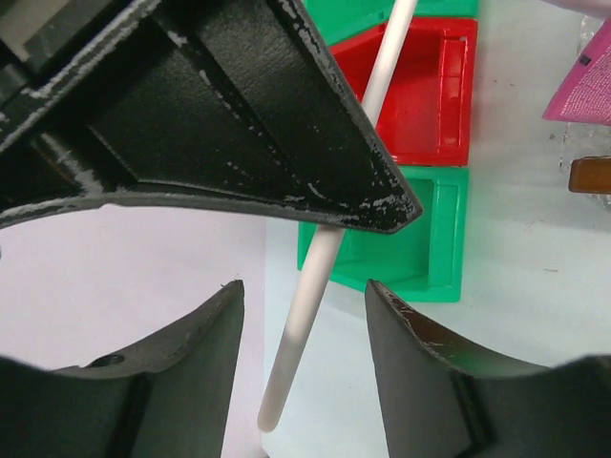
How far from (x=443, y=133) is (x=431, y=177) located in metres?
0.040

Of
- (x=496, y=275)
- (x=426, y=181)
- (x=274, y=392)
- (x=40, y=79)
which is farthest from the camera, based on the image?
(x=426, y=181)

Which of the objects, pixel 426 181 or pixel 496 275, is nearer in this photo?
pixel 496 275

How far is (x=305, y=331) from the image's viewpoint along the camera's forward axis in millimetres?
130

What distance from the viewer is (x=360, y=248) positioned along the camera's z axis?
18.77 inches

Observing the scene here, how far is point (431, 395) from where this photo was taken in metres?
0.062

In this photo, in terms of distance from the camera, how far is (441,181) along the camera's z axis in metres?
0.331

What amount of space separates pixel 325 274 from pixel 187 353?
0.056 metres

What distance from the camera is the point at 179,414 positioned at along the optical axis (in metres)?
0.073

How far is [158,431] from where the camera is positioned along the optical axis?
0.210 feet

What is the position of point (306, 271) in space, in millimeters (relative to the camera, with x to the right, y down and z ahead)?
(-1, 13, 125)

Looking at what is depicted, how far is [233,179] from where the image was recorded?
100 mm

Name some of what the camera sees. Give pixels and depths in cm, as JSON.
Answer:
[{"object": "red plastic bin", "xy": [438, 106], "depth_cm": 32.6}, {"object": "green plastic bin", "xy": [430, 247], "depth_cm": 34.6}]

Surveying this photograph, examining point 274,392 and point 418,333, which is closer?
point 418,333

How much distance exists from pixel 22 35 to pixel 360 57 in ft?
1.136

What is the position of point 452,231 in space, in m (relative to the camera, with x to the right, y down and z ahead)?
(0.132, -0.001, 0.340)

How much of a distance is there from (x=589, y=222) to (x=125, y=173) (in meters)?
0.310

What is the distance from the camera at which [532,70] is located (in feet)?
0.975
